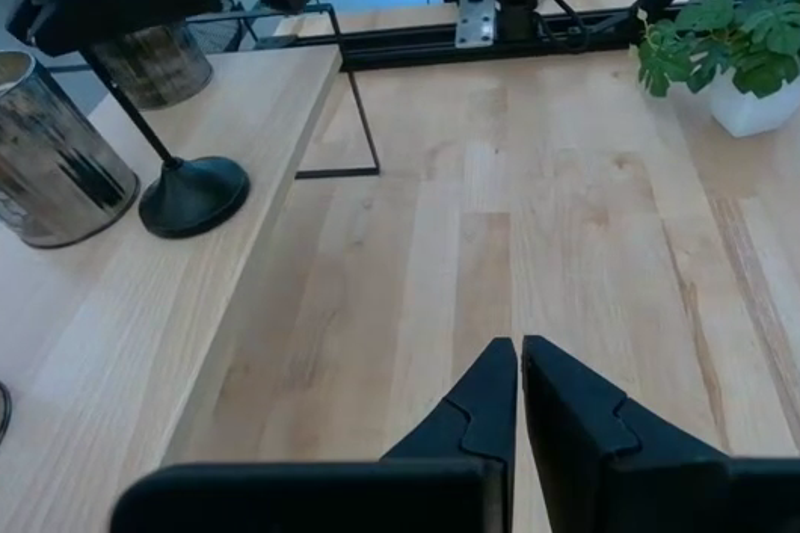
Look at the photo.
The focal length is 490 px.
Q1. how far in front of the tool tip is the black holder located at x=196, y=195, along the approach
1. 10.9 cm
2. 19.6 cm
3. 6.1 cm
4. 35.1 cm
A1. 2

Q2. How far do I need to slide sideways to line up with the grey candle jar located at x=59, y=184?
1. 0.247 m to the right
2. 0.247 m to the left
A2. 2

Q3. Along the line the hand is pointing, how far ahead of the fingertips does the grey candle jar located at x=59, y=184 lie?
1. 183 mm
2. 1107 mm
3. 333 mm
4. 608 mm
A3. 1

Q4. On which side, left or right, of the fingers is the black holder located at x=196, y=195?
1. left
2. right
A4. 1

